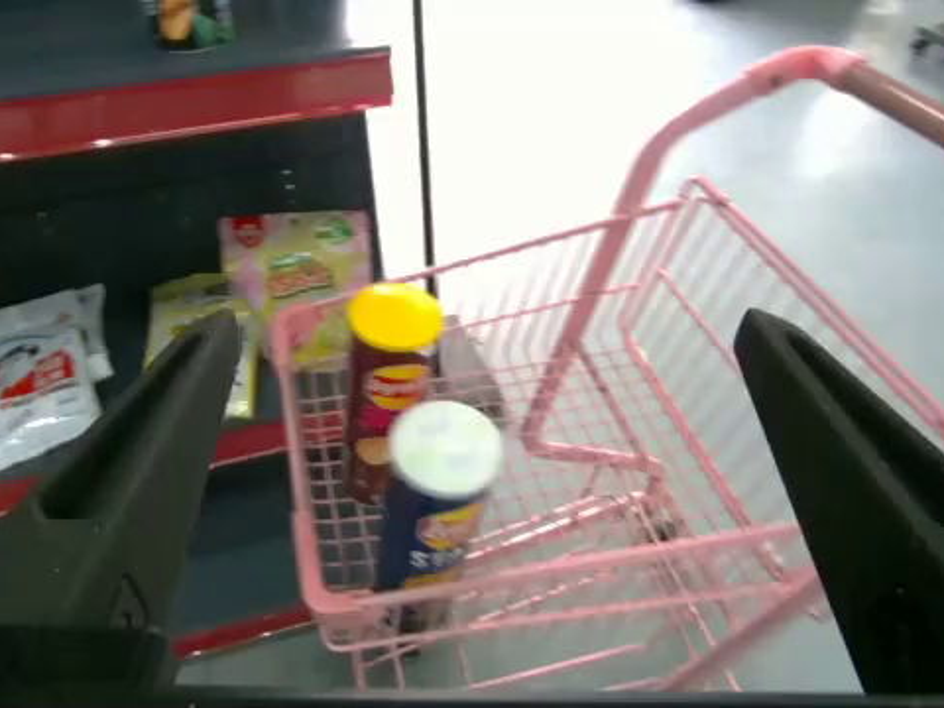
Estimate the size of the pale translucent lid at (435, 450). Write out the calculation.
Actual size ≈ 6.4 cm
Edge pixels: (390, 450), (502, 450)
Apparent size = 502 − 390 = 112 px
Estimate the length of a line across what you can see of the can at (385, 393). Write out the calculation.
Actual size ≈ 5.9 cm
Edge pixels: (346, 392), (423, 394)
Apparent size = √((423 − 346)² + (394 − 392)²) = 77 px
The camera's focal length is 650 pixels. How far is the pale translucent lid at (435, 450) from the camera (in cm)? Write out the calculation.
Distance = focal length × actual size / apparent size = 650 × 6.4 / 112 = 37.1 cm
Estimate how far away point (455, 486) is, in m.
0.355
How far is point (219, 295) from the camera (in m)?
0.887
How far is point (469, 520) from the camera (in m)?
0.382
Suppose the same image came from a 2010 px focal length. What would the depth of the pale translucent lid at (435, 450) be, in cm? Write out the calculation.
Distance = focal length × actual size / apparent size = 2010 × 6.4 / 112 = 114.9 cm
